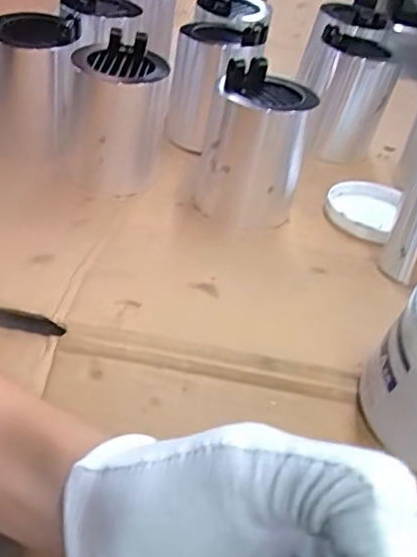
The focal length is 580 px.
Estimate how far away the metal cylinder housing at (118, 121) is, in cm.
53.7
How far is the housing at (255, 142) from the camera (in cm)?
50.9
